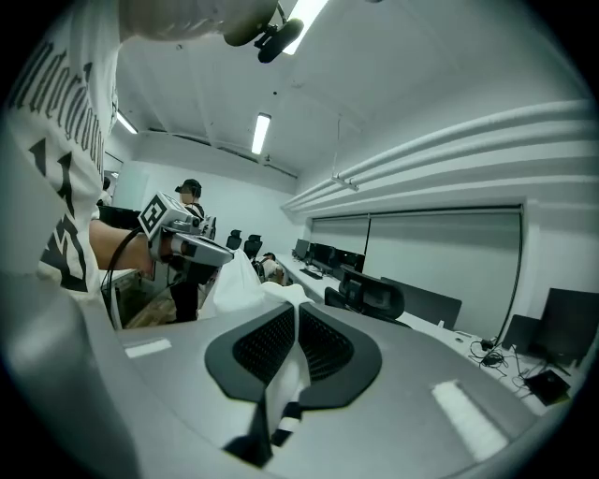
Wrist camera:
Q1. How far is pixel x=225, y=181 from where the picture was taken?
A: 11 ft
B: 21 ft
C: 15 ft
D: 8 ft
A1. A

Q2. Give the depth of pixel x=218, y=218 relative to the camera.
A: 6 ft
B: 10 ft
C: 2 ft
D: 4 ft
A2. B

Q3. For this image, determine the depth of pixel x=315, y=117.
A: 13 ft
B: 6 ft
A3. B

